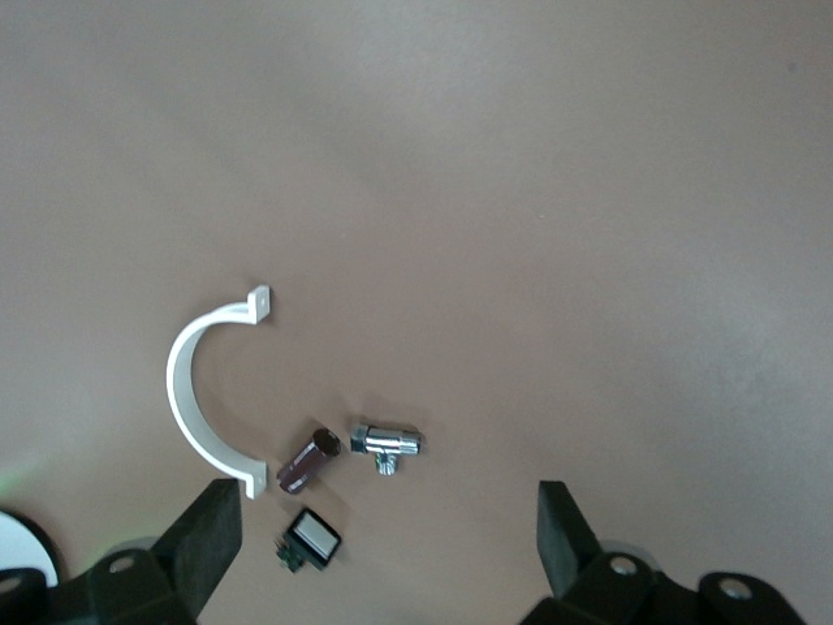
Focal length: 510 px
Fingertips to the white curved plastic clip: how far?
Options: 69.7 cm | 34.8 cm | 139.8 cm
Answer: 34.8 cm
